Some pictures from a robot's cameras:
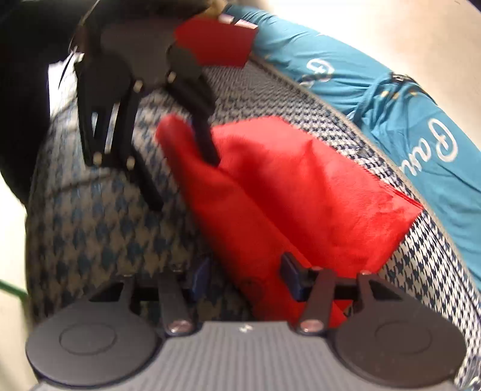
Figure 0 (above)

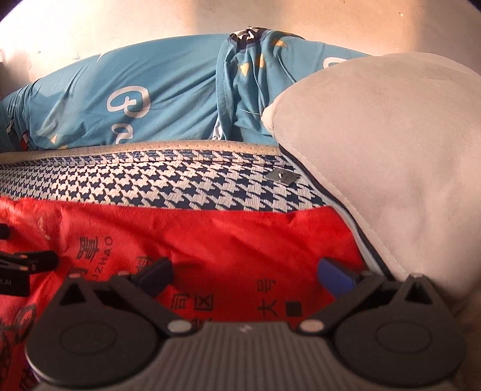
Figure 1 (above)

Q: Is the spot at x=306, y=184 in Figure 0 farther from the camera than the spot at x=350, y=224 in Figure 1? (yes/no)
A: yes
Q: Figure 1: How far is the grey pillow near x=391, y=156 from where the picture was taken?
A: approx. 4.3 inches
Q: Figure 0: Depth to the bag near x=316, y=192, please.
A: approx. 7.8 inches
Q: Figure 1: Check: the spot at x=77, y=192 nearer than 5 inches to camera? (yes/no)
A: no
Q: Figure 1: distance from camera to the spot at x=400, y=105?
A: approx. 4.4 inches
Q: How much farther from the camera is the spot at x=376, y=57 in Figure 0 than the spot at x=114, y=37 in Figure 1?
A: 3.4 inches
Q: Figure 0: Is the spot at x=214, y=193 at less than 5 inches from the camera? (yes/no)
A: no
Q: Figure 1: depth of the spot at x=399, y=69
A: approx. 5.4 inches
